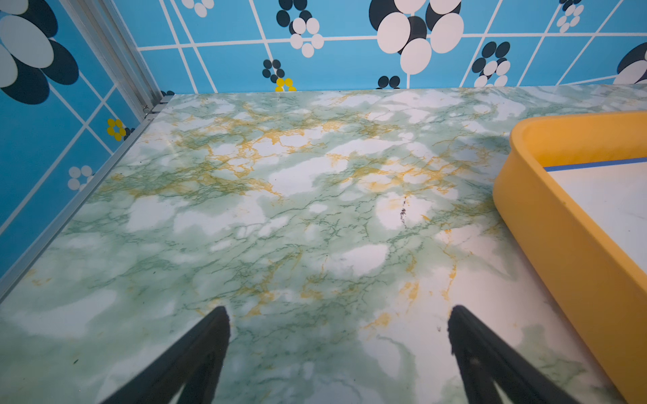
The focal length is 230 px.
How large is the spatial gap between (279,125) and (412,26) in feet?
0.889

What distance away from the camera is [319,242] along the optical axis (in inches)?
7.95

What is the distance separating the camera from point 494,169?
0.873 ft

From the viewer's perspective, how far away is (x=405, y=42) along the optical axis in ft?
1.282

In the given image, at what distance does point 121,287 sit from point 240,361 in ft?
0.374

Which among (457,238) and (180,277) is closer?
(180,277)

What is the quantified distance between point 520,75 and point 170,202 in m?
0.612

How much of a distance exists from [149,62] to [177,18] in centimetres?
8.8

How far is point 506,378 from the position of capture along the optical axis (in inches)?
2.54

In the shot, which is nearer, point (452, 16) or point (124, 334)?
point (124, 334)

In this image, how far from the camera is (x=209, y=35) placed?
360 mm

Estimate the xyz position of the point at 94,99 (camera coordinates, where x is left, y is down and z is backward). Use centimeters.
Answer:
(32.6, -11.6, -30.8)

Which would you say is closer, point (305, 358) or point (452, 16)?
point (305, 358)

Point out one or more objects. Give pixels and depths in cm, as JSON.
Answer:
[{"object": "box", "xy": [547, 223], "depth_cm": 16.6}]

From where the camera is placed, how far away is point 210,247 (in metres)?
0.197

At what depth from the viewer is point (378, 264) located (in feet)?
0.619

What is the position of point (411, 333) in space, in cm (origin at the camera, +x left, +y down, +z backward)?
(-5.5, 9.2, -15.7)

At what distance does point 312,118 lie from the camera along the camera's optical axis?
34.1 cm
